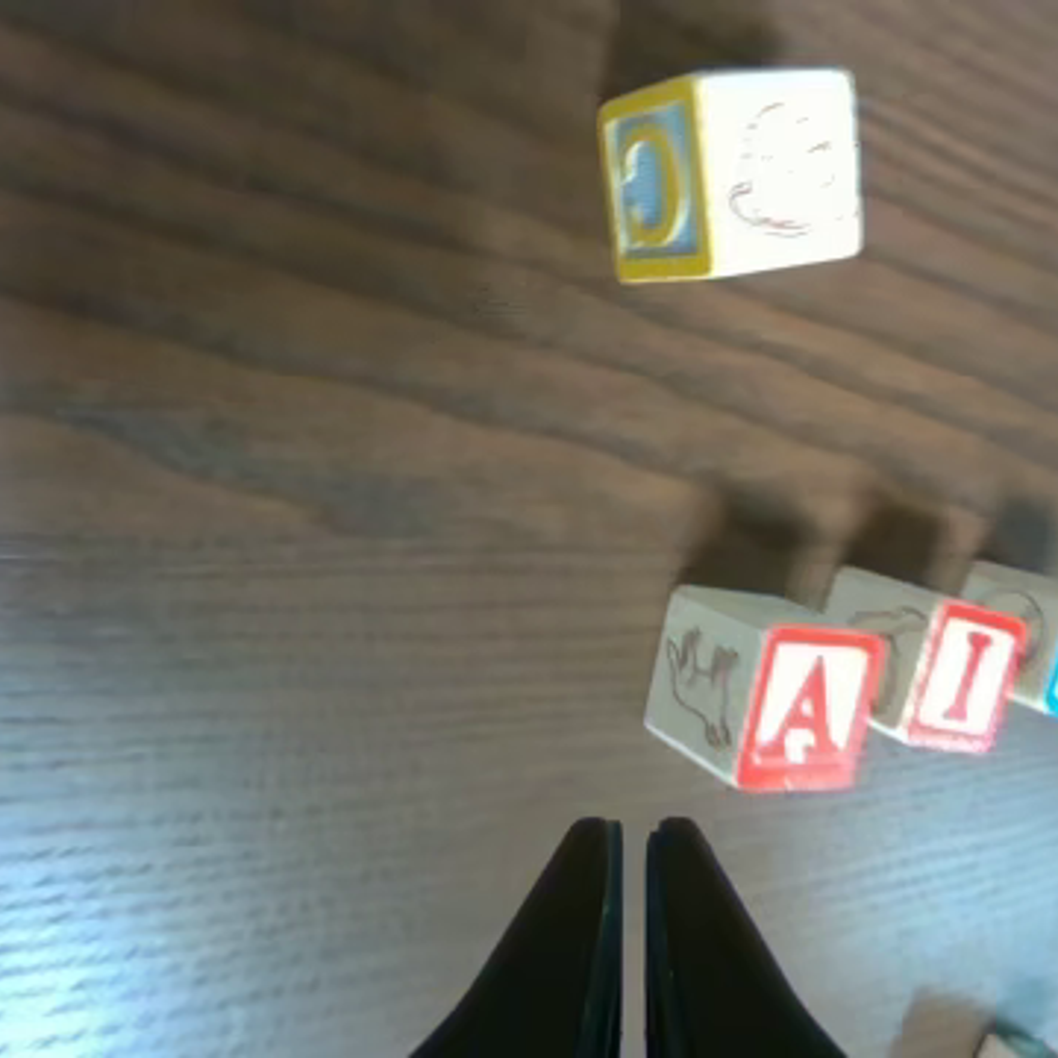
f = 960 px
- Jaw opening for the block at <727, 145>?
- Roughly 0.029 meters
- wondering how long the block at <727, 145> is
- Roughly 0.042 meters
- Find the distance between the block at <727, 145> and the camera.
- Roughly 0.142 meters
